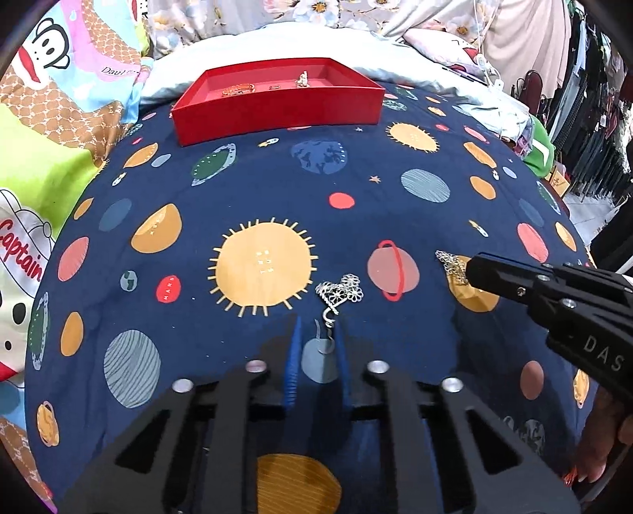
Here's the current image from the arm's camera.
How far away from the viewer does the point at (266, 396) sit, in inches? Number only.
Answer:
3
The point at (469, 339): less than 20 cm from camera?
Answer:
Yes
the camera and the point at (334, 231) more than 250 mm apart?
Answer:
No
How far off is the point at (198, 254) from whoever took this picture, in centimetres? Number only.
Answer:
15
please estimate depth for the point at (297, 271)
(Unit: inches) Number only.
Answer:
6
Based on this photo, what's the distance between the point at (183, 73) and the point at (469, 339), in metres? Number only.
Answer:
0.63
